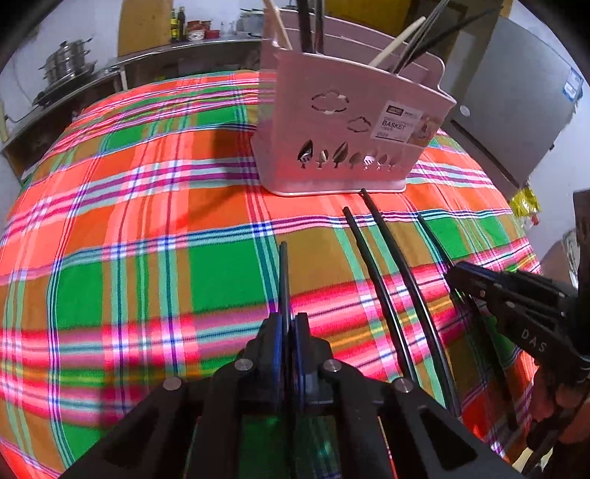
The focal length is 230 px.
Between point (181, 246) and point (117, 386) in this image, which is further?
point (181, 246)

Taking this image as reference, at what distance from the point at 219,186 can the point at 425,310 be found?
0.179 metres

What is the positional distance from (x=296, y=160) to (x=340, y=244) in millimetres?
68

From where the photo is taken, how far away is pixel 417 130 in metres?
0.154

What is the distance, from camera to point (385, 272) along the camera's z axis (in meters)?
0.153

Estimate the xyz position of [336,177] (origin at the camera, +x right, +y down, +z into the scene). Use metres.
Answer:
(0.033, -0.051, 0.183)

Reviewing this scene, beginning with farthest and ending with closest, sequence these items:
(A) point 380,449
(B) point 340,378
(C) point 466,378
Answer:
(C) point 466,378 > (B) point 340,378 > (A) point 380,449

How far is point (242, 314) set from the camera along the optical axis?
0.122 metres

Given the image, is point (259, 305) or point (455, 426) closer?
point (455, 426)

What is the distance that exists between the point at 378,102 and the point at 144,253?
0.183 metres

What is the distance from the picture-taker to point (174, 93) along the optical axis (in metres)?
0.290

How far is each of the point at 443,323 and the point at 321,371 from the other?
0.390 feet

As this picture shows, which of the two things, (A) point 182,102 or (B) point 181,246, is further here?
(A) point 182,102

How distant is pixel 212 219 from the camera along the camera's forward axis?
0.500 ft

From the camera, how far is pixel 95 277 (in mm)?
110

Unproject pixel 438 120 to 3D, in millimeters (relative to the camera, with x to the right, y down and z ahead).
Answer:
(118, -101, 146)

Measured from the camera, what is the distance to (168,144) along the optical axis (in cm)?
19.1

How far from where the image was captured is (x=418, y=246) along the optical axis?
17.3 cm

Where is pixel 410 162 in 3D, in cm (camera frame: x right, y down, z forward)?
(10.6, -7.3, 18.8)

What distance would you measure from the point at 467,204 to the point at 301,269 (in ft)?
0.788

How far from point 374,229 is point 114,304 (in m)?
0.192

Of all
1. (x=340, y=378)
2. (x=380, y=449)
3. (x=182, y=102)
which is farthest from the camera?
(x=182, y=102)

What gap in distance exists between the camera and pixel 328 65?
0.330ft
